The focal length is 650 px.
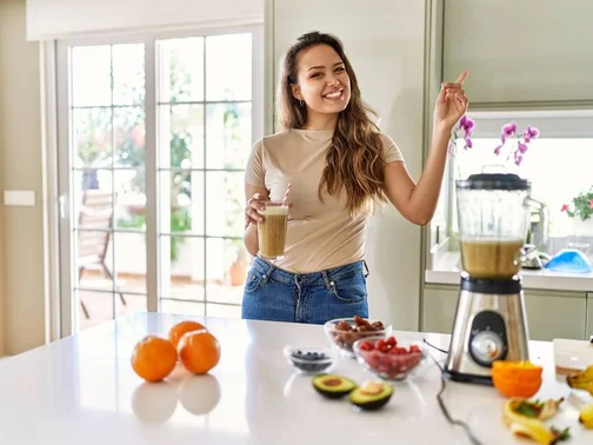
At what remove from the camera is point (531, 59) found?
2.55m

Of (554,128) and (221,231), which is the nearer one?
(554,128)

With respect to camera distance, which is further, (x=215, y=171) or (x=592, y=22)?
(x=215, y=171)

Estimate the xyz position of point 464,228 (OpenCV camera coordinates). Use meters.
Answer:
(0.31, 0.01, 1.22)

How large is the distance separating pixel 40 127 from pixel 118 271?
978mm

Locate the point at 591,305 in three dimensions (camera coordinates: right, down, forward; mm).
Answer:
(1076, 303, 2388)

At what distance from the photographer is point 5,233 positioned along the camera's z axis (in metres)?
4.03

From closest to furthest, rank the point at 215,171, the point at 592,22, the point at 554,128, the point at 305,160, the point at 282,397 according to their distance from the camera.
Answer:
the point at 282,397 → the point at 305,160 → the point at 592,22 → the point at 554,128 → the point at 215,171

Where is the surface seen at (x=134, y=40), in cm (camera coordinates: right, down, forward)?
(-92, -103, 370)

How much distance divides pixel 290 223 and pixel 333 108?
36 cm

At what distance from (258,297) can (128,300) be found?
2.27 m

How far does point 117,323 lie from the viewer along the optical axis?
5.28 feet

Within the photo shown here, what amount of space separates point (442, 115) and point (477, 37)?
1128mm

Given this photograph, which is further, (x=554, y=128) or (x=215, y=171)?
(x=215, y=171)

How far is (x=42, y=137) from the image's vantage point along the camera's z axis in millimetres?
3914

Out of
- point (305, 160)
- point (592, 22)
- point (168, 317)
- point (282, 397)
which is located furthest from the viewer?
point (592, 22)

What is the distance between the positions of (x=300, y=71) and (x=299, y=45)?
90mm

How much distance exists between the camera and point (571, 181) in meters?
3.11

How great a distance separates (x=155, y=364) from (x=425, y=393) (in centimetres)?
47

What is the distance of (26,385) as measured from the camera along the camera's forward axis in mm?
1170

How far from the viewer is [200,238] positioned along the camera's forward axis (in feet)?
12.1

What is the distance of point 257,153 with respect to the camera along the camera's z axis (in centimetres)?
204

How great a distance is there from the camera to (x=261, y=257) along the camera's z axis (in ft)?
6.22
